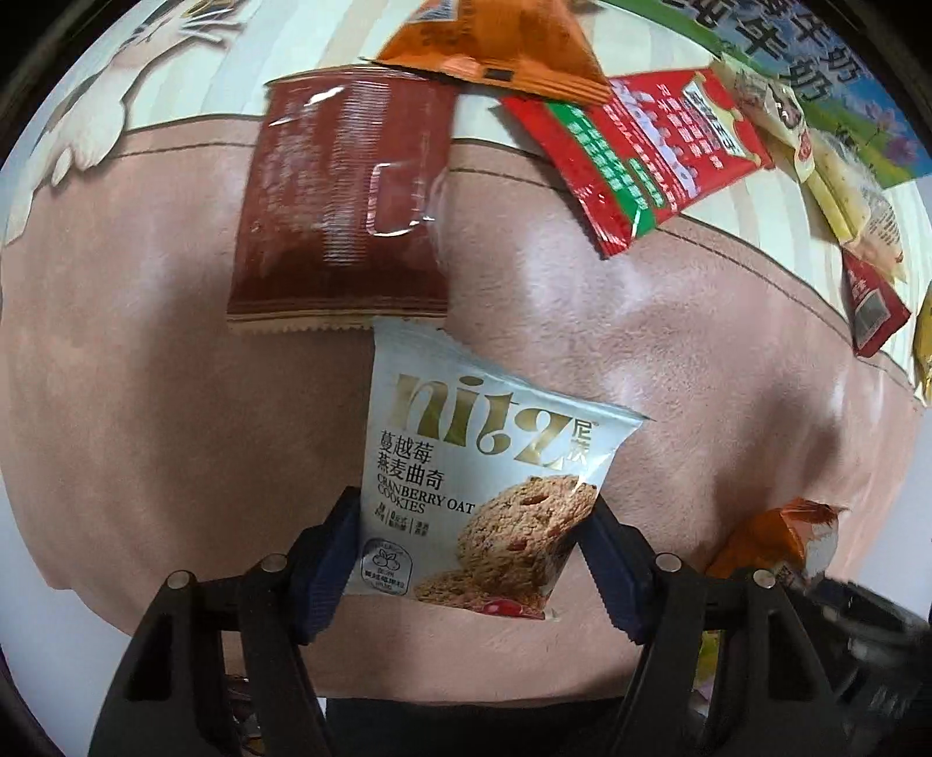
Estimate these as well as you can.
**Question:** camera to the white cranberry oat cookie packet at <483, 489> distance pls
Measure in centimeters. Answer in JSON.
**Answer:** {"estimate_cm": 8.9}

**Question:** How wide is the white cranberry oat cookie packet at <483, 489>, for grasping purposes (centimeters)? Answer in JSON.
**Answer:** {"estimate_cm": 6.4}

